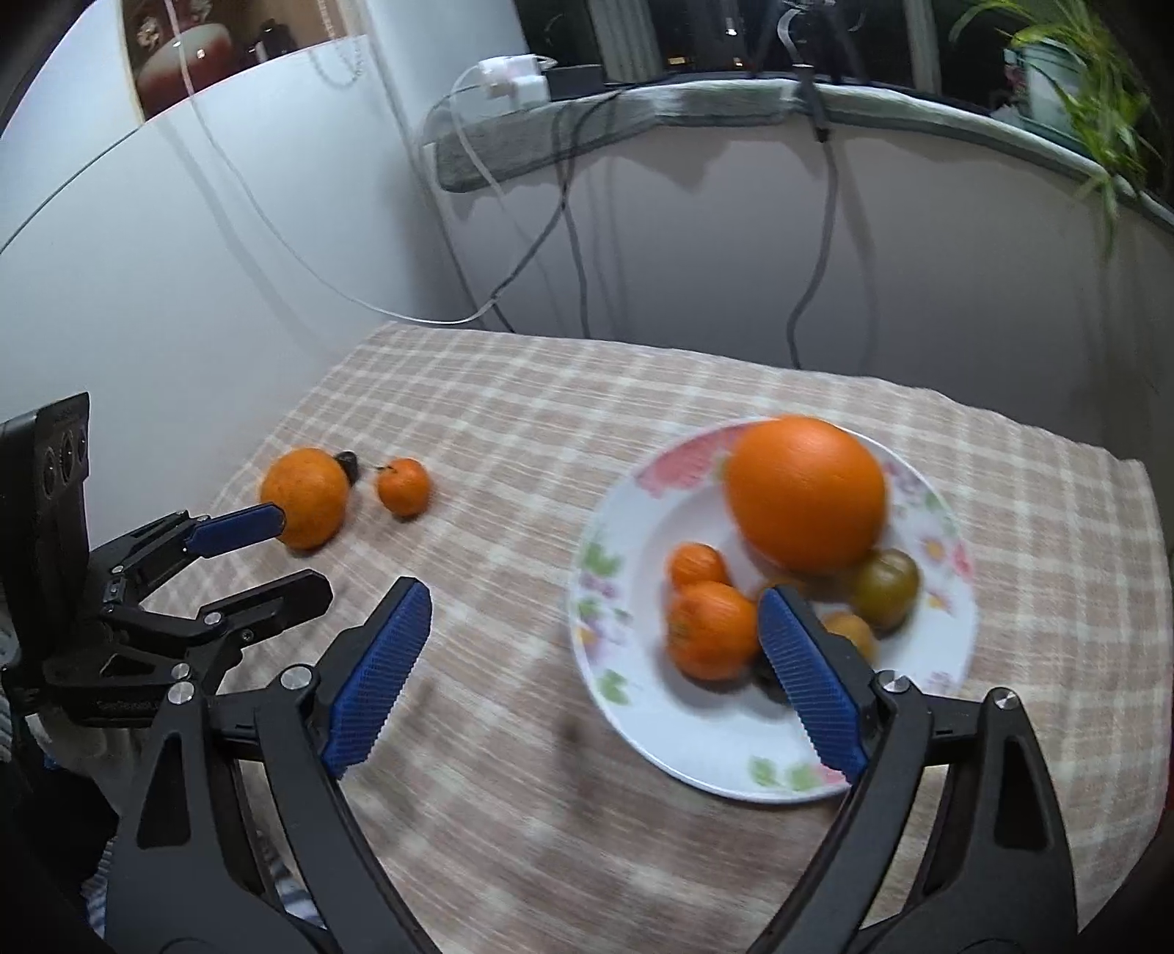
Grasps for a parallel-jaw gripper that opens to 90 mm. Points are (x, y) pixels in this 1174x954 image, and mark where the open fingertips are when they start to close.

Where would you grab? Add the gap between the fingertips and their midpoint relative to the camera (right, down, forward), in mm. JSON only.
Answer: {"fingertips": [[376, 508], [443, 482]], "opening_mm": 52, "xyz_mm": [-119, 21, 279]}

